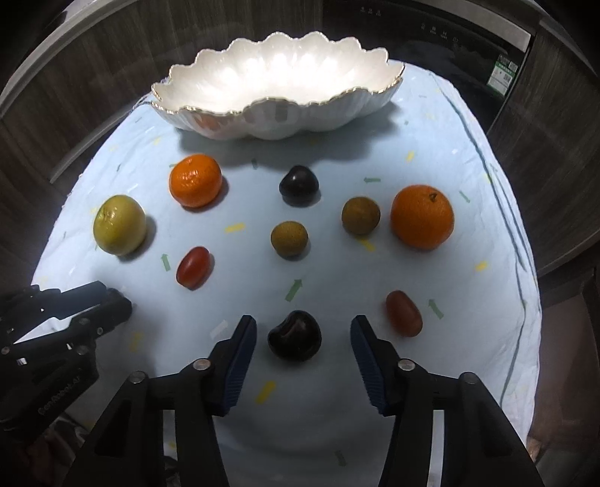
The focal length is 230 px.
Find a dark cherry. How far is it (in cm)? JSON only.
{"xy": [294, 340], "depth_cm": 10.9}
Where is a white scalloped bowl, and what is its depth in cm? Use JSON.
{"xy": [278, 87], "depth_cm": 24.4}
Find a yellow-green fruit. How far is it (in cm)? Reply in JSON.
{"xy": [119, 224], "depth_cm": 12.5}
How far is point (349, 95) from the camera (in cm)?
12.9
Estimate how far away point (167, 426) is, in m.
0.10
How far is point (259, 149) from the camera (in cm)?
19.6
